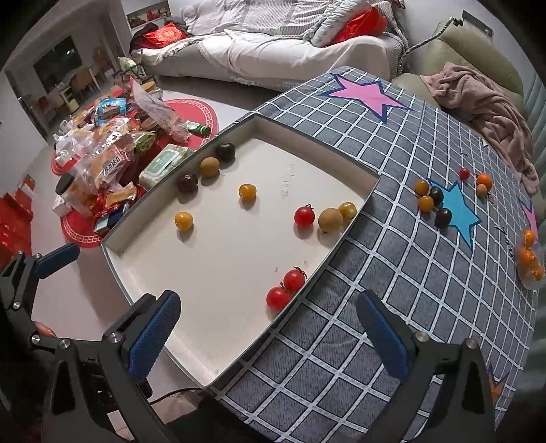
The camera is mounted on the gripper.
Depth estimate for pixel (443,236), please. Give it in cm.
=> 21.2 centimetres.
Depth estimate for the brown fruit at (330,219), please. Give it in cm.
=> 21.0 centimetres.
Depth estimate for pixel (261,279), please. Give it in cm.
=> 20.7 centimetres.
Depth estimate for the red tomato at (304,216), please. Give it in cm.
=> 22.0 centimetres.
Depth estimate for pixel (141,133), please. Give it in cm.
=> 48.2 centimetres.
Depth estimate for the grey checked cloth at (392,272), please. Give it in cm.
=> 20.2 centimetres.
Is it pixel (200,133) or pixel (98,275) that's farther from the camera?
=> pixel (98,275)
